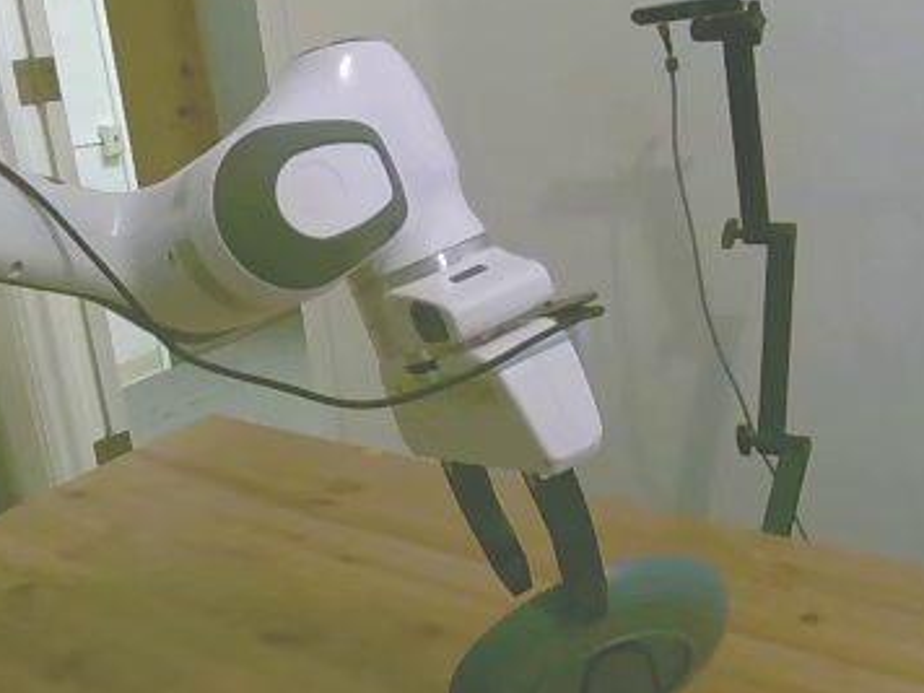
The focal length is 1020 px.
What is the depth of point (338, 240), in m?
0.503
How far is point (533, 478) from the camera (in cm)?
55.1
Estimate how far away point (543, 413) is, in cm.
50.9
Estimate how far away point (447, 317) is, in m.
0.519
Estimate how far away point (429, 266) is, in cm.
55.8
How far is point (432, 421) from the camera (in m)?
0.631
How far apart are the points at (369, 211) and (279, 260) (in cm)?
5.5
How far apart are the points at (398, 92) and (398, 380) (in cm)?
19.5
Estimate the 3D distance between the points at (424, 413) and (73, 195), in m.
0.248
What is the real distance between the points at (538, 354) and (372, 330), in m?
0.110
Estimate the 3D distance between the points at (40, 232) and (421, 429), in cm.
26.4
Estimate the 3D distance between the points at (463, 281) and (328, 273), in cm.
7.7
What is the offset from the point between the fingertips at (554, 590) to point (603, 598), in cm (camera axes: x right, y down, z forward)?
1.9, -0.8, -4.3
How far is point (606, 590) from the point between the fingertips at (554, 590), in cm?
4.9
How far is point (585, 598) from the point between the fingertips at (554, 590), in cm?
5.0
